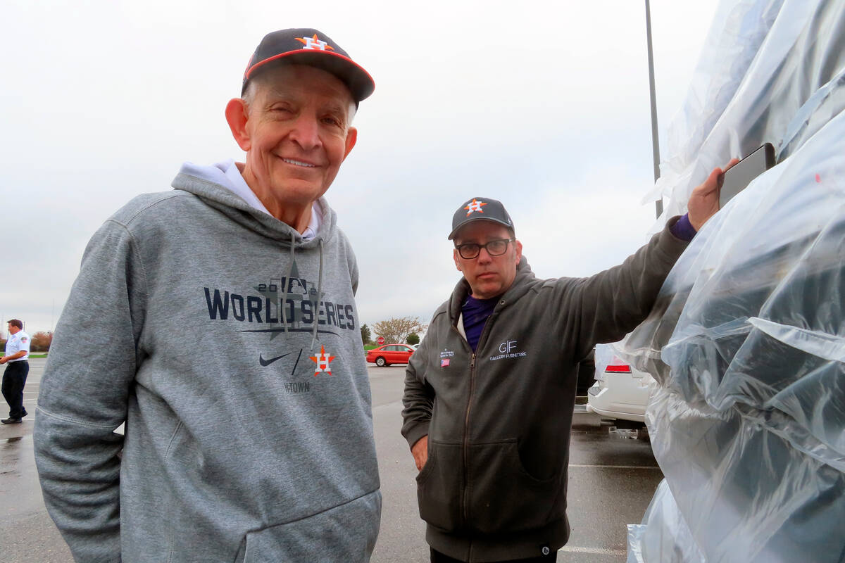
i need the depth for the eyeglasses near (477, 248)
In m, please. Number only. 1.681
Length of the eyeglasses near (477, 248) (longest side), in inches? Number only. 6.1
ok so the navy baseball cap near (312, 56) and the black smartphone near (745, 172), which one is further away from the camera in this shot navy baseball cap
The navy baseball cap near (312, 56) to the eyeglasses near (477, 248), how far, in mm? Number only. 752
